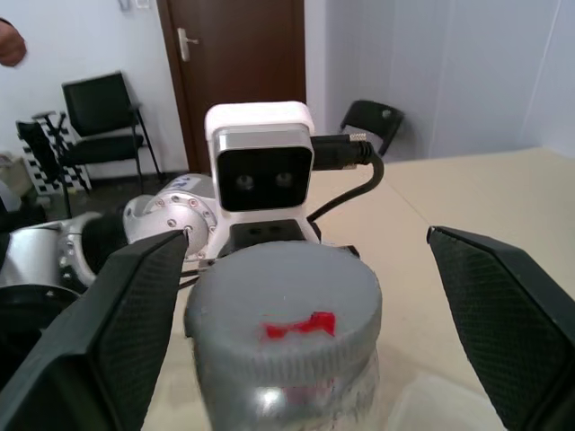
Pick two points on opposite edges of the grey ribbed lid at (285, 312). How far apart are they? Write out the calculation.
Actual size ≈ 4.6 cm
Endpoints: (186, 315), (380, 310)
Size in pixels = √((380 − 186)² + (315 − 310)²) = 194 px
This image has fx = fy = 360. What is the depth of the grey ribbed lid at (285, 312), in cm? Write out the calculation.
Depth = focal length × actual size / size in pixels = 360 × 4.6 / 194 = 8.5 cm
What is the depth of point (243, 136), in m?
0.144
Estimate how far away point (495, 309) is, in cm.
7.2
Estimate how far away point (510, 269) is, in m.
0.069
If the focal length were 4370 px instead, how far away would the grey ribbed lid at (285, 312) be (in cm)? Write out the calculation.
Depth = focal length × actual size / size in pixels = 4370 × 4.6 / 194 = 103.6 cm
